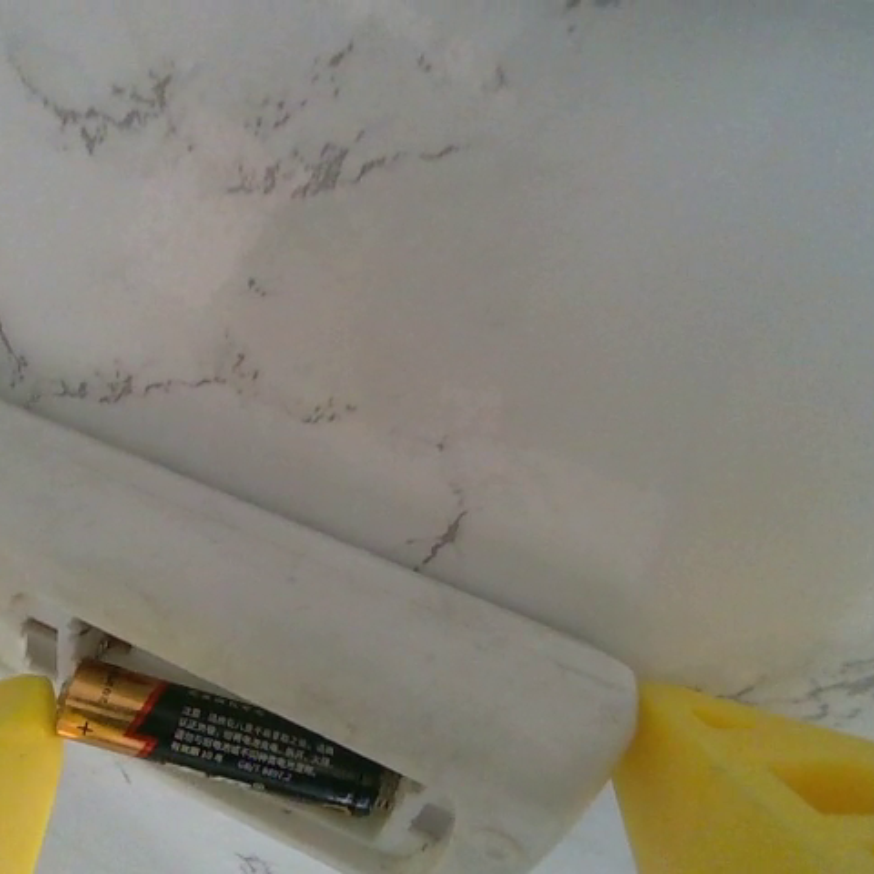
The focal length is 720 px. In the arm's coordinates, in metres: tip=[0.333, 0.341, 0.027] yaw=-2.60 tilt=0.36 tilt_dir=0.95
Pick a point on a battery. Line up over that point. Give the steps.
Battery: at (124, 711)
Where the gripper would land: (337, 719)
Gap right in the image ≈ -0.025 m
Gap up in the image ≈ 0.002 m
Image right, in the arm's axes = (cos(yaw), sin(yaw)) = (cos(-2.60), sin(-2.60)) = (-0.857, -0.516)
Image up, in the arm's axes = (-sin(yaw), cos(yaw)) = (0.516, -0.857)
Move = gap right × image right + gap up × image up = -0.025 × (-0.857, -0.516) + 0.002 × (0.516, -0.857) = (0.022, 0.011) m
Target = tip + move = (0.333, 0.341) + (0.022, 0.011) = (0.355, 0.352) m
Length of the move = √(0.022² + 0.011²) = 0.025 m
Already lined up (within 0.02 m)? 0.025 ≥ 0.02, so no
